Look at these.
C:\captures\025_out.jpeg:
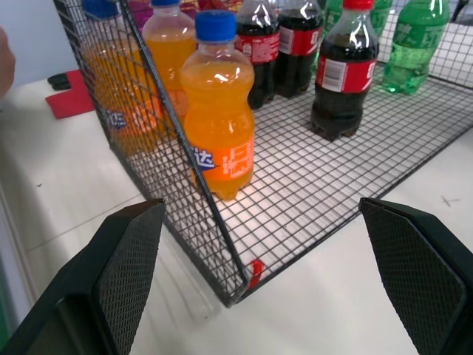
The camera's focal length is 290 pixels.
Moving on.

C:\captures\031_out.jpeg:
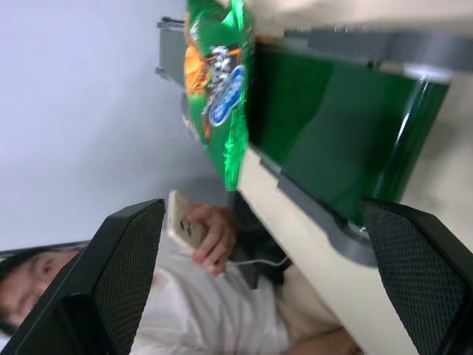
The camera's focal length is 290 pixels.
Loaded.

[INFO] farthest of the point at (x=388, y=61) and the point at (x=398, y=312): the point at (x=388, y=61)
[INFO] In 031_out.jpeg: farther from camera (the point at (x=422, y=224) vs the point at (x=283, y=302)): the point at (x=283, y=302)
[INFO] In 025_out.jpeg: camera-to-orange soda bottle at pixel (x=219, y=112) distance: 228 millimetres
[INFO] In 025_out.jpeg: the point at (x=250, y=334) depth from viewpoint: 195 millimetres
